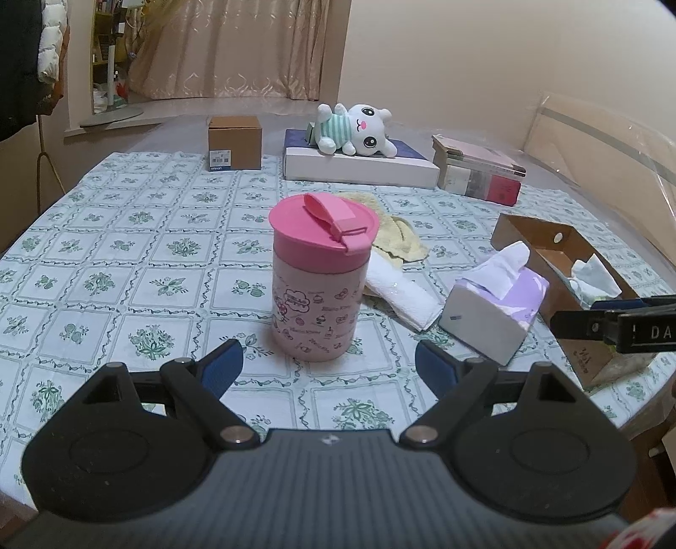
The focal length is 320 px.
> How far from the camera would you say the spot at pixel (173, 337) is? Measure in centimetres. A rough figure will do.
About 28 centimetres.
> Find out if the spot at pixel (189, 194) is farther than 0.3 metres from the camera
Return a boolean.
true
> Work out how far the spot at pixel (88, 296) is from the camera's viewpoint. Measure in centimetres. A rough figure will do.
Close to 29 centimetres.
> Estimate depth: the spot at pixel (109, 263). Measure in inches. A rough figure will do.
Roughly 14 inches.
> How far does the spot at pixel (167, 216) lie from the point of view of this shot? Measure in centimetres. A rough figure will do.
The spot at pixel (167, 216) sits about 46 centimetres away.
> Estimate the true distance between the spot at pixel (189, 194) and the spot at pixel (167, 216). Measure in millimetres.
Looks like 89 millimetres.
